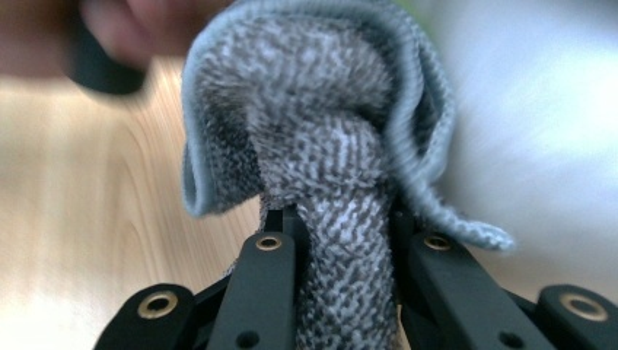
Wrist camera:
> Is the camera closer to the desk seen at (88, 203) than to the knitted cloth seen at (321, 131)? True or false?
False.
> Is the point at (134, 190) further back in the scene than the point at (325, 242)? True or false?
True.
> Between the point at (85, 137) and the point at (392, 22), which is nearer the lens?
The point at (392, 22).
